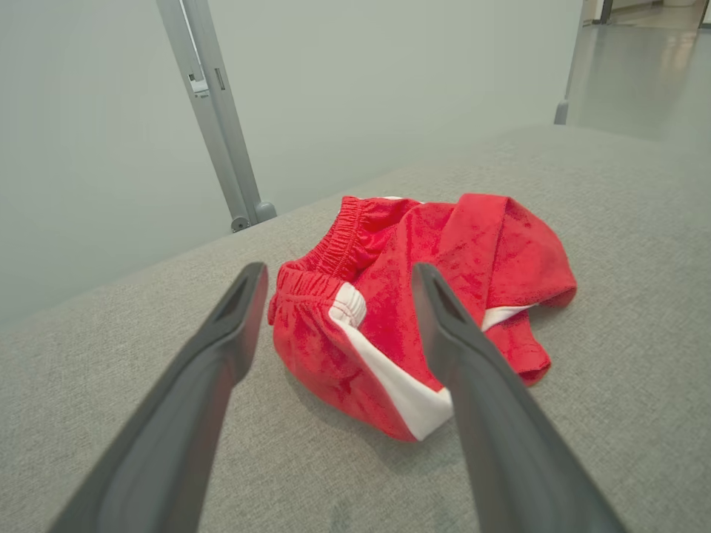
Let me know the depth of the point at [88, 223]. Round it.
Answer:
Approx. 50 cm.
Quick sanity check: the point at [677, 506] more than 10 cm out from the camera?
Answer:
Yes.
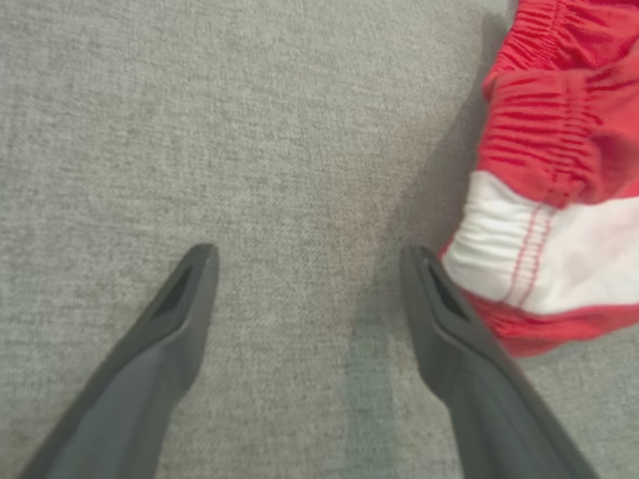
Let me know the depth of the point at [227, 191]. Round it.
Answer:
Approx. 11 cm.
Quick sanity check: the point at [399, 332] more than 20 cm out from the camera?
Answer:
No.
